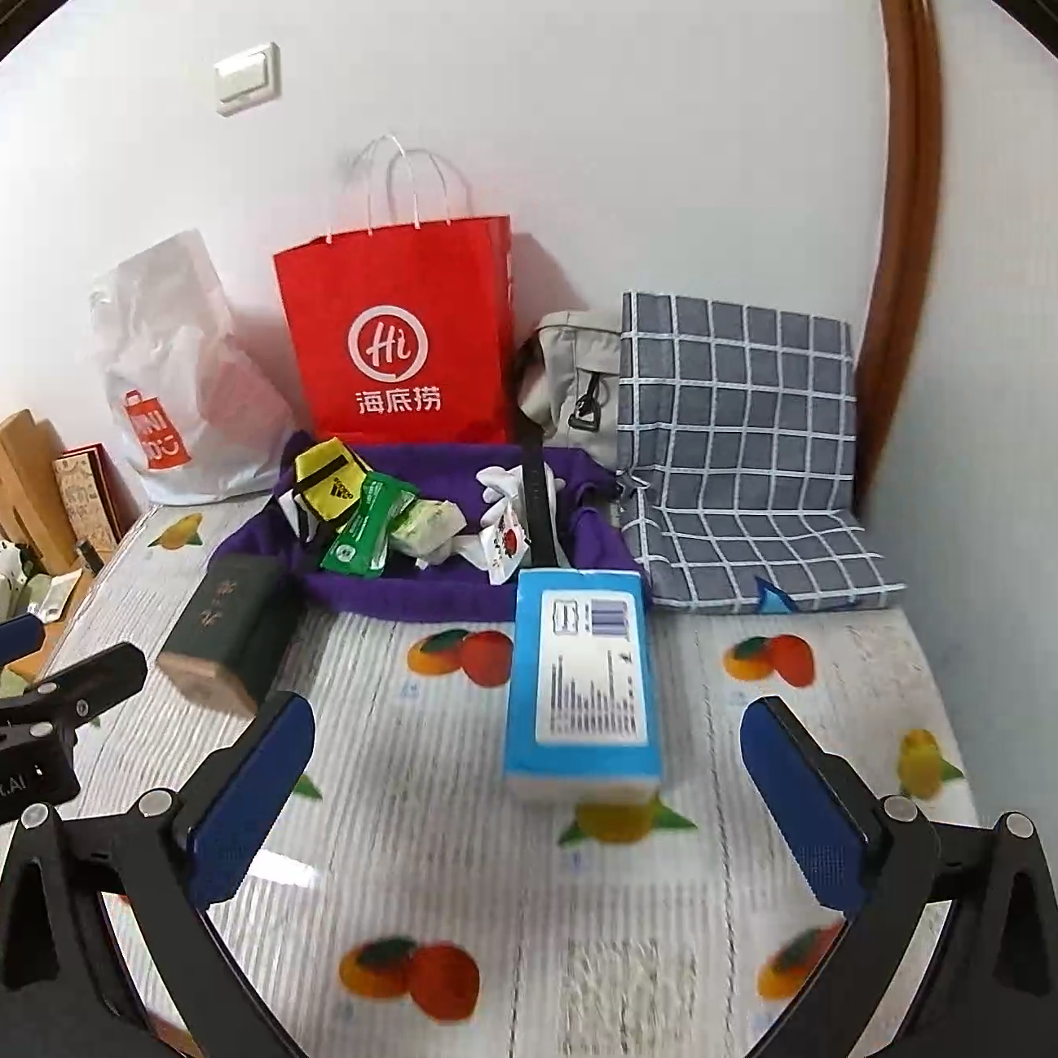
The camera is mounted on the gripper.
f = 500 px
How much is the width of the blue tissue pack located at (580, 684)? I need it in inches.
Maybe 3.5 in.
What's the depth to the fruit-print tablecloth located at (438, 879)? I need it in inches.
I'd estimate 10.0 in.
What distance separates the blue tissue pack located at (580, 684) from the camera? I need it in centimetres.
About 29.4 cm from the camera.
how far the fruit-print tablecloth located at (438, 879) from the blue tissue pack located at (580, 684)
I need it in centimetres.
Roughly 15.2 cm.
